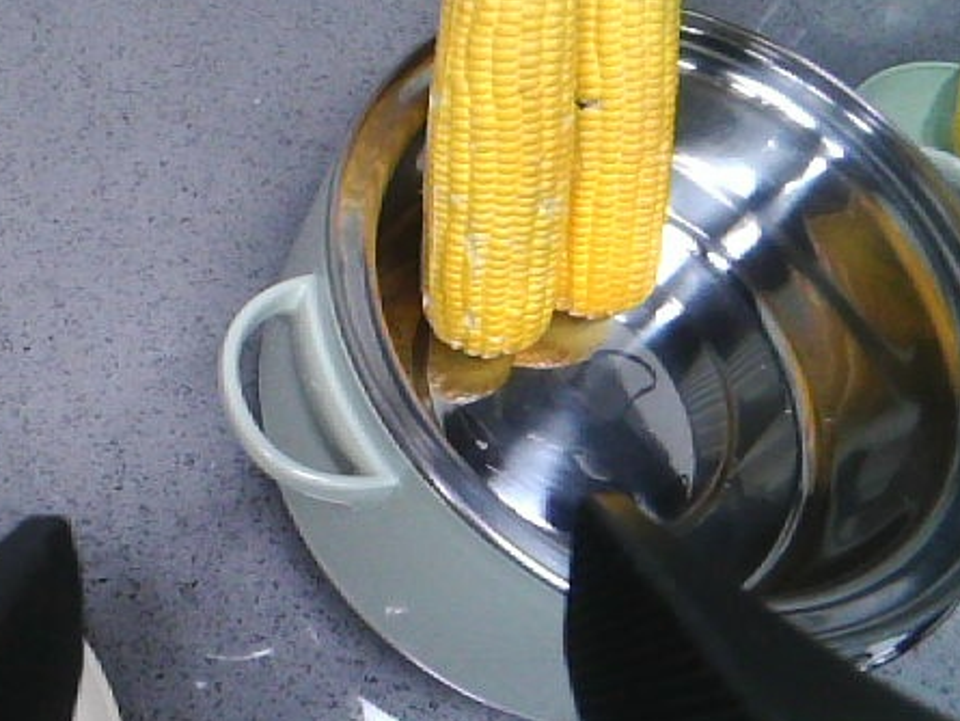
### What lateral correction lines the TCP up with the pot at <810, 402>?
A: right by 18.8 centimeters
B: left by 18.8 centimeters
A

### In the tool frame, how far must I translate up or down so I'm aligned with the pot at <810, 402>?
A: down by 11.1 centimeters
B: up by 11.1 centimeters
A

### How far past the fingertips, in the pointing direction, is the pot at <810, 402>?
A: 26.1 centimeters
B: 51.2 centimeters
A

